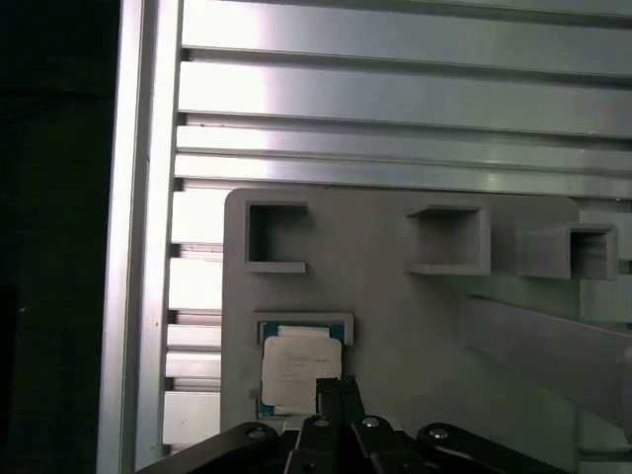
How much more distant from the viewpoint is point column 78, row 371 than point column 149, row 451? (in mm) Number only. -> 793
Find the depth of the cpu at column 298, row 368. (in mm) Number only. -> 215
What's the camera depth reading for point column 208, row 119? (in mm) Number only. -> 240
